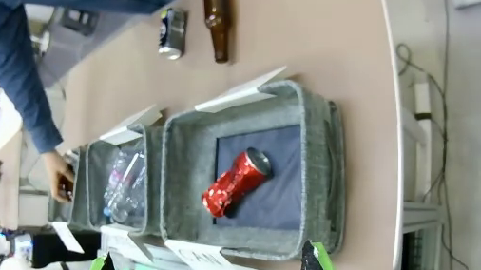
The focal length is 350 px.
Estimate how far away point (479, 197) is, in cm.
90.6
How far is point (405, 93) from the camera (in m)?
1.119
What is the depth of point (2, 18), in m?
0.707
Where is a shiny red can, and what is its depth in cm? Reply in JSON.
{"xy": [235, 182], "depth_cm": 54.2}
